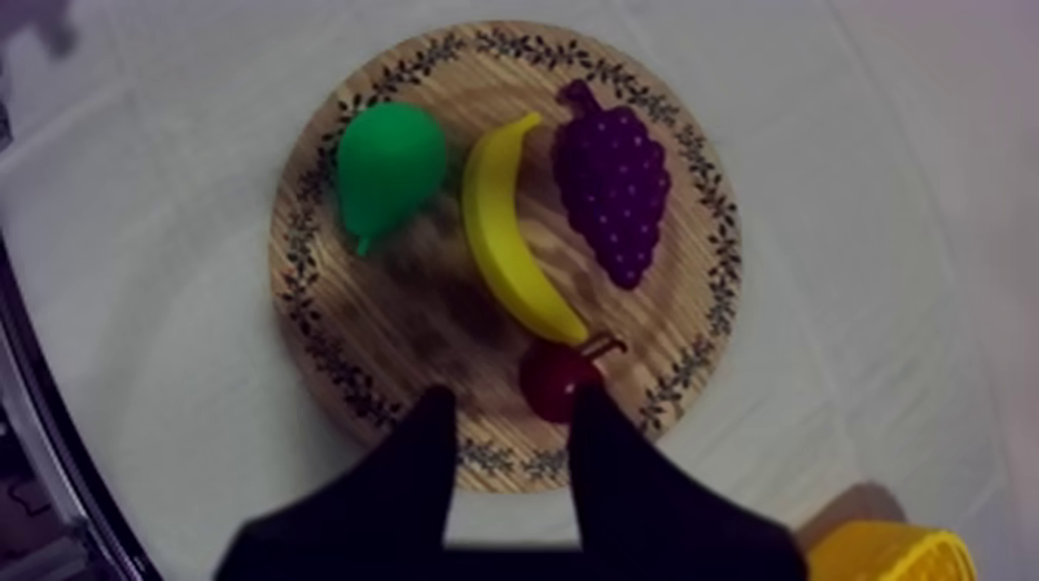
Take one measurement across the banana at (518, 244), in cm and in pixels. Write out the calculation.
True size ≈ 12.4 cm
Endpoints: (493, 130), (538, 334)
Size in pixels = √((538 − 493)² + (334 − 130)²) = 209 px
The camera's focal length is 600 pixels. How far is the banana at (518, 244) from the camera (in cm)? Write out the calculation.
Depth = focal length × true size / size in pixels = 600 × 12.4 / 209 = 35.6 cm
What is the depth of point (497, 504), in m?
0.36
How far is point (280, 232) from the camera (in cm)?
33.7
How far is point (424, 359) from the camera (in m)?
0.36
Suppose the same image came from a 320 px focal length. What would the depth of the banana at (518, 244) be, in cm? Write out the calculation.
Depth = focal length × true size / size in pixels = 320 × 12.4 / 209 = 19.0 cm
